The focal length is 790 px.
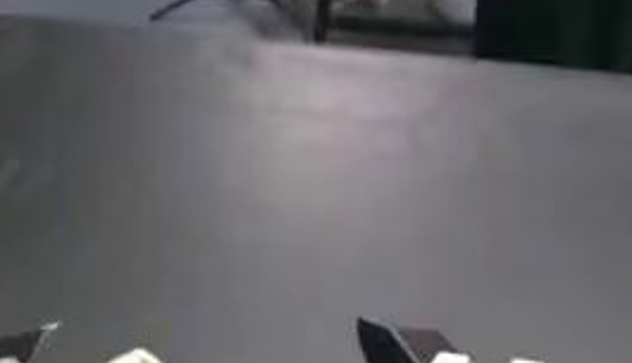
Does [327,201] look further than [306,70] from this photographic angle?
No

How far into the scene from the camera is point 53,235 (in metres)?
0.345

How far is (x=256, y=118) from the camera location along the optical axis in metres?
0.451

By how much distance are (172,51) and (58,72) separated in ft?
0.257

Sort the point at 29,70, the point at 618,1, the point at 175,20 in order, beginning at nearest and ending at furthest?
the point at 29,70 → the point at 618,1 → the point at 175,20

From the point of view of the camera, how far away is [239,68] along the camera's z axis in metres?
0.497

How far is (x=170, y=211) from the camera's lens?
37.1 cm

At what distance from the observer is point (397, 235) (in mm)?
384

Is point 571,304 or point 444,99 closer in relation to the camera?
point 571,304

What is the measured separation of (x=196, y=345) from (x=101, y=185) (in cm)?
11.2

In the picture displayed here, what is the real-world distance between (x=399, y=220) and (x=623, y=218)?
11.4cm

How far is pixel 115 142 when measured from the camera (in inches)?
16.16

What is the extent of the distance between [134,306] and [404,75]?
0.869ft

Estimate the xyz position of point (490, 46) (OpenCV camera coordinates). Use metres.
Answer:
(0.214, -0.171, 1.039)

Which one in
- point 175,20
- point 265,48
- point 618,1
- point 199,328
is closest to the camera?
point 199,328

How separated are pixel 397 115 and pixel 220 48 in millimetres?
126

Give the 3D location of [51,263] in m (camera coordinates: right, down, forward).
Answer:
(-0.115, 0.036, 0.329)

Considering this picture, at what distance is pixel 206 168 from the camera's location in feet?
1.326

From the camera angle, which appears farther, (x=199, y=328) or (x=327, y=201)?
(x=327, y=201)

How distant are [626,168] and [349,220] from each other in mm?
170

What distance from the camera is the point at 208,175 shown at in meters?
0.399

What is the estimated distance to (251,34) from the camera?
7.787ft

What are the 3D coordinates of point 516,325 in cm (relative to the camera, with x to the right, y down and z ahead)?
(8.1, 5.9, 34.7)
